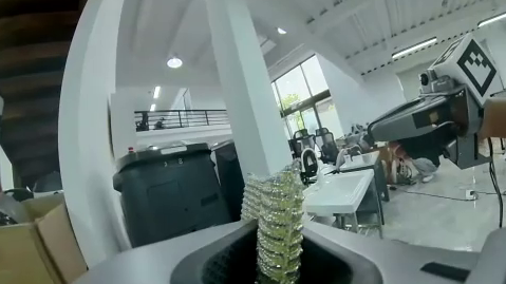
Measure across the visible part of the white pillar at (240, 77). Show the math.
True size: about 31.4 cm
Edge pixels: (220, 83), (267, 71)
Size in pixels = sqrt((267 - 220)^2 + (83 - 71)^2) = 49 px
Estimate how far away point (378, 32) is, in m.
2.633
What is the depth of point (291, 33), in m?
1.983
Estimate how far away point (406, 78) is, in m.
3.979
